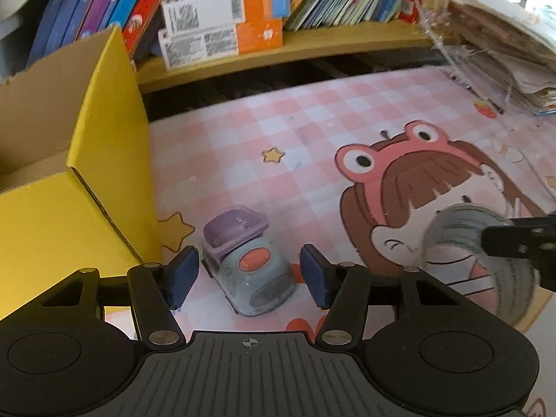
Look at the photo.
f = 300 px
Q1. I'd like to know the distance between the yellow cardboard box at (14, 255) and the low wooden shelf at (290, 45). Roughly is fine. Use a full sentence.
A1. The estimated distance from the low wooden shelf to the yellow cardboard box is 35 centimetres.

Q2. Which is nearer in depth, the low wooden shelf or the yellow cardboard box? Use a full sentence.
A2. Checking the low wooden shelf against the yellow cardboard box, the one with less depth is the yellow cardboard box.

Q3. how long is the thing, the small grey-blue toy car
Roughly is fine. Use a full sentence.
A3. The length of the small grey-blue toy car is about 6 centimetres.

